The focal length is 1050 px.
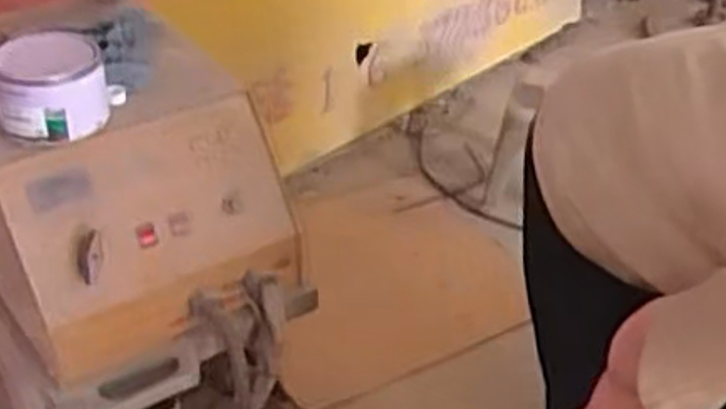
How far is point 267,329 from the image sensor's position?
148.9cm

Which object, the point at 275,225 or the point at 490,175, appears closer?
the point at 275,225

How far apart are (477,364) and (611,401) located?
3.068ft

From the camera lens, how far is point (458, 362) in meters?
2.409

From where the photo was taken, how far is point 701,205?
1.206 meters

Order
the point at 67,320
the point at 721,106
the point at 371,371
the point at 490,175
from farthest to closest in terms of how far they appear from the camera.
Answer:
the point at 490,175 → the point at 371,371 → the point at 67,320 → the point at 721,106

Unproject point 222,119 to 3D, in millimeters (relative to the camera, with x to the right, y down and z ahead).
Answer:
(-193, -116, 1449)

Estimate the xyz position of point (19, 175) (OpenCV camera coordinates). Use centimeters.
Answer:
(-42.7, -3.7, 132.7)

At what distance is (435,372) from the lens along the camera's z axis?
92.78 inches

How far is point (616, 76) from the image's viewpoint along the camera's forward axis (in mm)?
1279

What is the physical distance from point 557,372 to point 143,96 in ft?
2.347

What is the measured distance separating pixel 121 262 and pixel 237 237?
0.155 meters

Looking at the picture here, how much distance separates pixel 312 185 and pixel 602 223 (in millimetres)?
1674

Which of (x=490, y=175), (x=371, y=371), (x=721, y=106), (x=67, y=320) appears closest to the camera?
(x=721, y=106)

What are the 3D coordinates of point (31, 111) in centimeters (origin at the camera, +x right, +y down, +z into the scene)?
(-40.6, -11.4, 130.4)

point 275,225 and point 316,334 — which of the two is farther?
point 316,334

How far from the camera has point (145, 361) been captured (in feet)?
4.734

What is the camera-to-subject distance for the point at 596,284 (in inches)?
54.57

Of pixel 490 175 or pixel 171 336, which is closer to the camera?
pixel 171 336

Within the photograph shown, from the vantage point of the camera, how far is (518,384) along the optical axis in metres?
2.341

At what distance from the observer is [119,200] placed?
136.4 centimetres

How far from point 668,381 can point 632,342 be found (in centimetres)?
29.4

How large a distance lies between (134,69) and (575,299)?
0.684m
